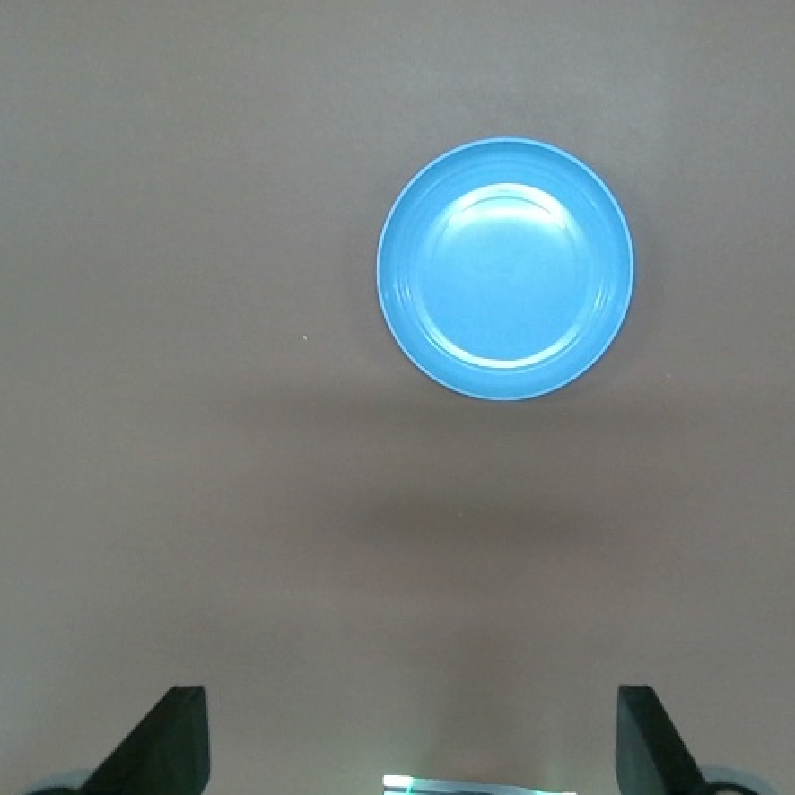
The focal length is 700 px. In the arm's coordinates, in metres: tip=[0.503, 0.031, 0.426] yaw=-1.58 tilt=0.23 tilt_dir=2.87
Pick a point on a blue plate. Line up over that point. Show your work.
Blue plate: pixel (505, 271)
Going straight down, the gripper lands at: (475, 355)
Error right in the picture ≈ 0.024 m
Error up in the picture ≈ 0.066 m
Picture right, in the arm's axes = (cos(yaw), sin(yaw)) = (cos(-1.58), sin(-1.58)) = (-0.009, -1.000)
Picture up, in the arm's axes = (-sin(yaw), cos(yaw)) = (1.000, -0.009)
Move = error right * picture right + error up * picture up = 0.024 * (-0.009, -1.000) + 0.066 * (1.000, -0.009) = (0.066, -0.025) m
Goal = tip + move = (0.503, 0.031) + (0.066, -0.025) = (0.569, 0.006) m
Distance to move = sqrt(0.066^2 + (-0.025)^2) = 0.071 m
Lined up before the move (within 0.02 m)? 0.071 >= 0.02, so no
